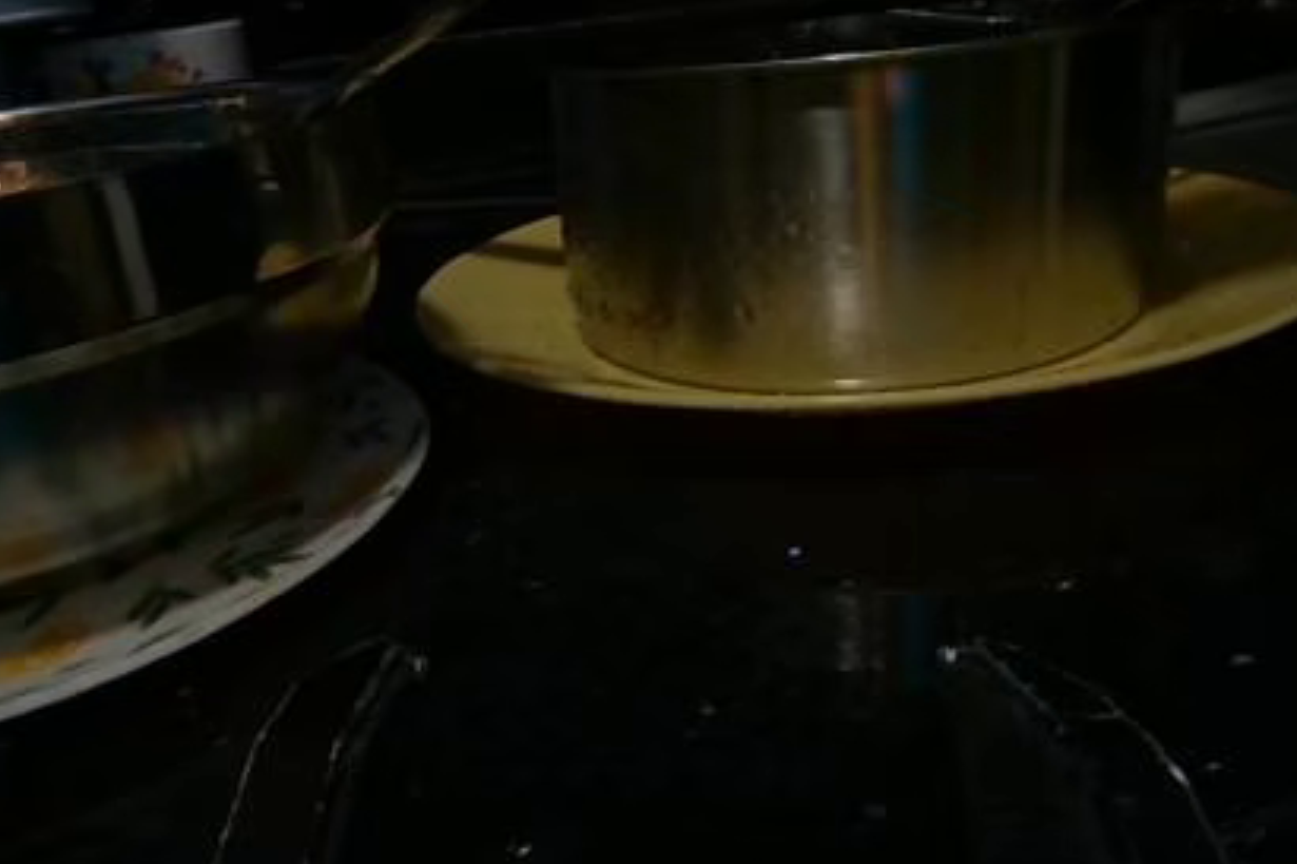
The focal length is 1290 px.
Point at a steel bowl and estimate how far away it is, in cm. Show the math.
Pixel: (805, 178)
Edge pixels: (566, 217), (1163, 186)
Span in the image = √((1163 - 566)² + (217 - 186)²) = 598 px
Actual span ≈ 12.7 cm
Depth = focal length · actual span / span in the image = 1290 · 12.7 / 598 = 27.4 cm
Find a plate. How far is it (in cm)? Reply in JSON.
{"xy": [1260, 257], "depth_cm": 27.9}
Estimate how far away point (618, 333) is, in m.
0.293
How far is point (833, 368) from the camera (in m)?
0.263
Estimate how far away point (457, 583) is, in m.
0.211
